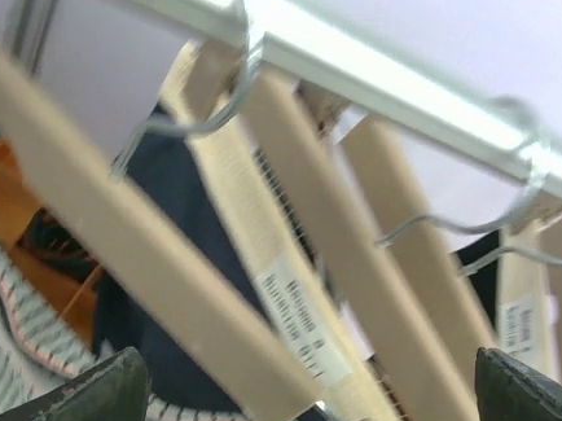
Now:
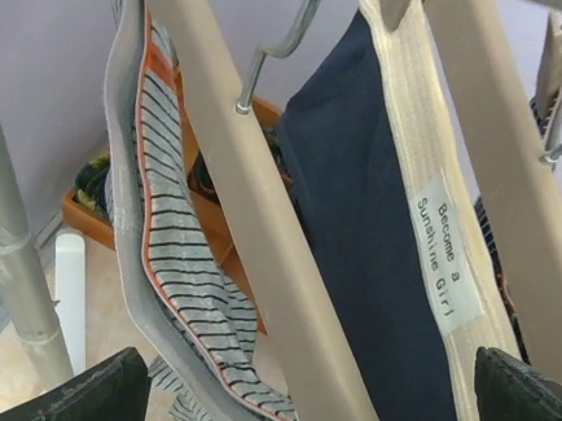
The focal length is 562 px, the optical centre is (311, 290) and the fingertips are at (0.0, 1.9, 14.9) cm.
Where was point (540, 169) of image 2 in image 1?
[377, 253]
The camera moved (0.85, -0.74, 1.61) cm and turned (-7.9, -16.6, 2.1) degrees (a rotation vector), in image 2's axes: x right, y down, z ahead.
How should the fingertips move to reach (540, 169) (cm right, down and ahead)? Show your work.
Same point in image 1: (377, 253)
Lens distortion: too large to triangulate
Estimated depth ≈ 18.4 cm
Right of the camera = (x - centre x) × depth / focal length = (540 - 311) × 18.4 / 562 = 7.5 cm
Down from the camera = (y - centre y) × depth / focal length = (169 - 290) × 18.4 / 562 = -4.0 cm
Offset = (right, down, depth) - fingertips = (7.5, -4.0, 18.4) - (0.0, 1.9, 14.9) = (7.5, -5.9, 3.5) cm
Would the fingertips close on that exact spot? no
